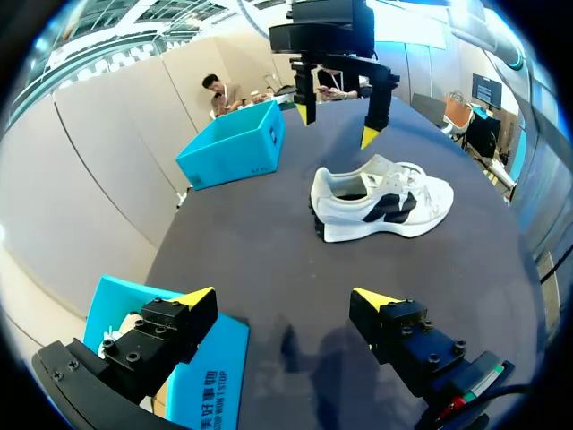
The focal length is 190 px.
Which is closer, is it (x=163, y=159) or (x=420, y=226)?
(x=420, y=226)

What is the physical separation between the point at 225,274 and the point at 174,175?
201.7cm

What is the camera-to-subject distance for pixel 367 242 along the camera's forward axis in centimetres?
30.9

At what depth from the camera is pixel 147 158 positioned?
145.1 centimetres

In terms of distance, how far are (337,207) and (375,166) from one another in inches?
3.99

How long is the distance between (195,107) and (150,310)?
2750 mm

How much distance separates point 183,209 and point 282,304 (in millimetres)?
461

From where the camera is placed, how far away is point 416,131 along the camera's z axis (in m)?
0.510

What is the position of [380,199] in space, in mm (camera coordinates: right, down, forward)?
(141, -30, 256)

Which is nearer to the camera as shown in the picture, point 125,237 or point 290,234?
point 290,234

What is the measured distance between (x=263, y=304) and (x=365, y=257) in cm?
18.5

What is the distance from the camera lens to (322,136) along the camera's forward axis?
615 mm

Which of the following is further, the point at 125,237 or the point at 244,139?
the point at 125,237

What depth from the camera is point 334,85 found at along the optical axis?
4.526 feet

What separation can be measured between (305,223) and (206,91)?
2.649 metres

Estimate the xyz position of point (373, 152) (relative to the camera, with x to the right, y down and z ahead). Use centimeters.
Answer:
(25.5, -19.2, 47.8)

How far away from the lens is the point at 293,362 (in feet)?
0.695

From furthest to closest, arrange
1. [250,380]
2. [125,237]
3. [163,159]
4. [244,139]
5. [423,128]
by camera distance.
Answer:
1. [163,159]
2. [125,237]
3. [423,128]
4. [244,139]
5. [250,380]

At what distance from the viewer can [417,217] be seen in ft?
0.862

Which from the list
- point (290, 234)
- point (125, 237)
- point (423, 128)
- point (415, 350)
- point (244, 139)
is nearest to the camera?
point (415, 350)

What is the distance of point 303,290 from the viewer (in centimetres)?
28.5

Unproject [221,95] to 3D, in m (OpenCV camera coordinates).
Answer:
(-0.809, -1.581, 1.943)

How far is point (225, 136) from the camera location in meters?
0.811
